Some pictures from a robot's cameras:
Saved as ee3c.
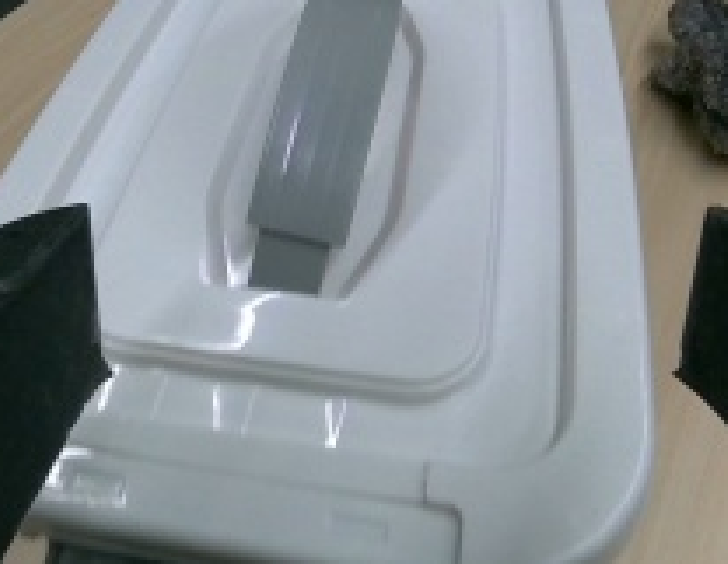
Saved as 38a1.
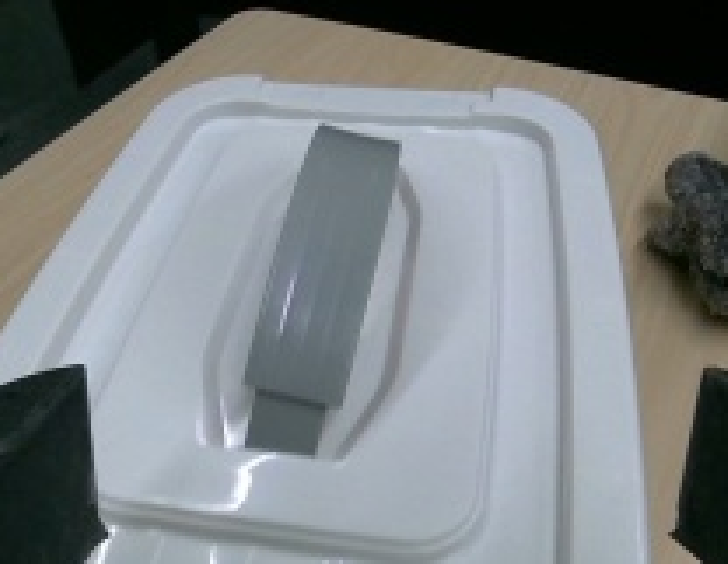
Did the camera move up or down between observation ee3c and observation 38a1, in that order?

up

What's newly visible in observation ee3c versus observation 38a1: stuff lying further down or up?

down

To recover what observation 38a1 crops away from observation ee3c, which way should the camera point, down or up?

down

